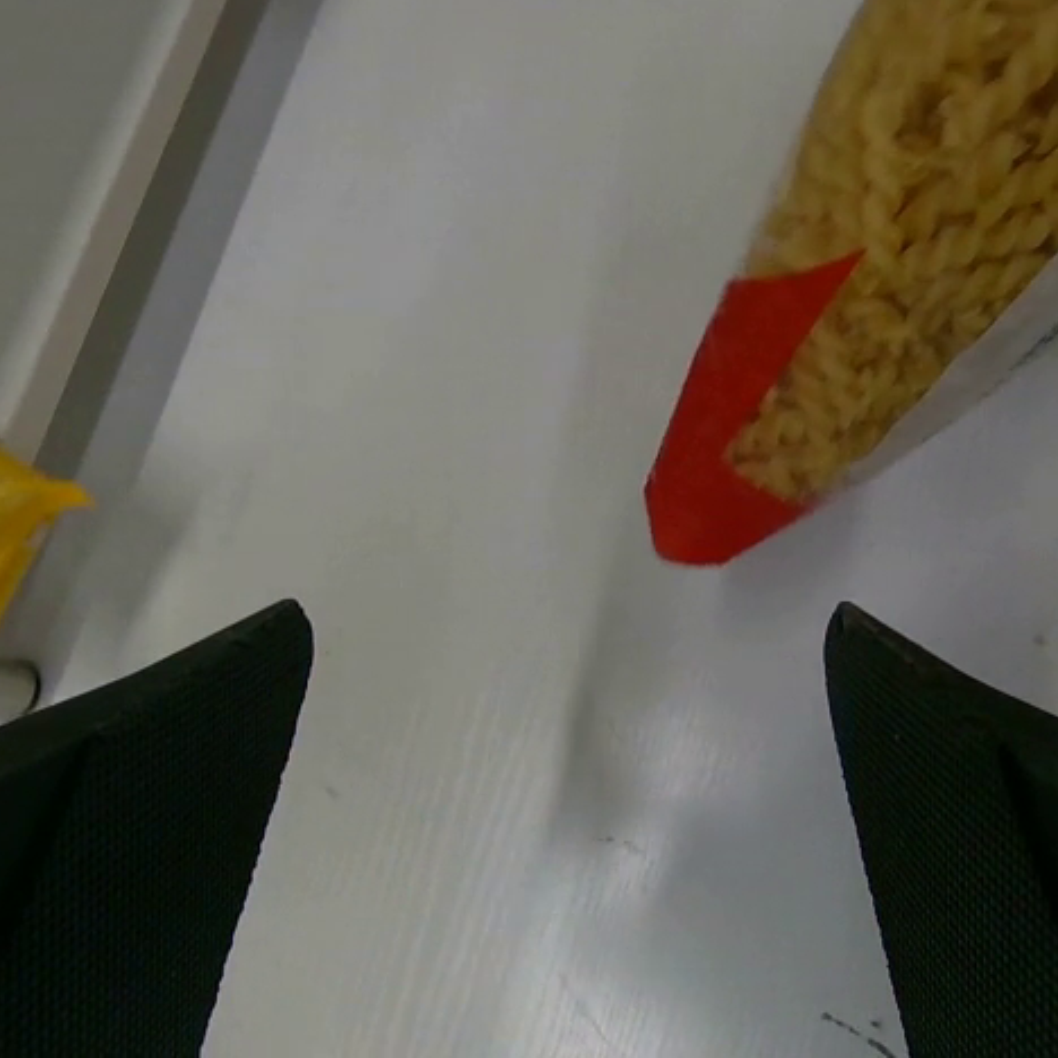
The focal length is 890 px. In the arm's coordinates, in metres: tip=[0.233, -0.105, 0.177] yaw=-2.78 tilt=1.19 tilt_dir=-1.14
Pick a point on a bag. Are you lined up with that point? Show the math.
Bag: pixel (1036, 152)
Where the gripper would land if lowered vertically: (671, 713)
Offset right in the picture ≈ 0.079 m
Offset up in the picture ≈ 0.066 m
Picture right, in the arm's axes = (cos(yaw), sin(yaw)) = (cos(-2.78), sin(-2.78)) = (-0.935, -0.354)
Picture up, in the arm's axes = (-sin(yaw), cos(yaw)) = (0.354, -0.935)
Move = offset right × picture right + offset up × picture up = 0.079 × (-0.935, -0.354) + 0.066 × (0.354, -0.935) = (-0.051, -0.090) m
New position = tip + move = (0.233, -0.105) + (-0.051, -0.090) = (0.182, -0.195) m
Length of the move = √((-0.051)² + (-0.090)²) = 0.103 m
Lined up (within 0.02 m)? 0.103 ≥ 0.02, so no
